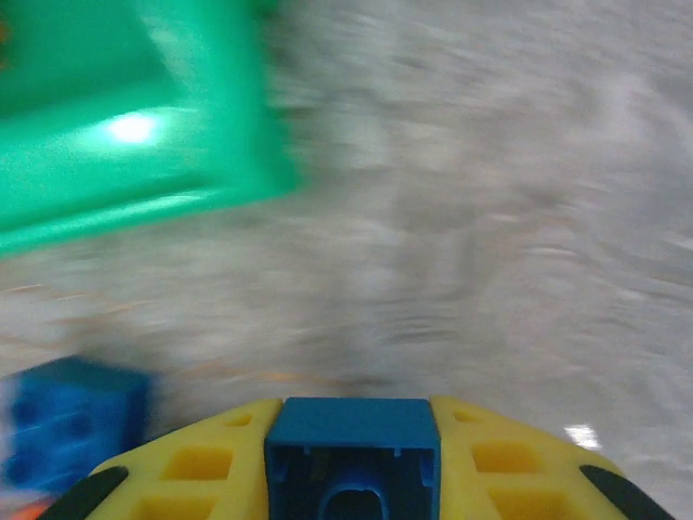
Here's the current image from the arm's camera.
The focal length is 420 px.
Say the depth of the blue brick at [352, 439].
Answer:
73 mm.
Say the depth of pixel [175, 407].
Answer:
125 mm.
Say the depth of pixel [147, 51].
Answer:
116 mm.
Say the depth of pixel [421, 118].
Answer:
109 mm.
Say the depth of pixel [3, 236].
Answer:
91 mm.
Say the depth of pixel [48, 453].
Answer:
110 mm.
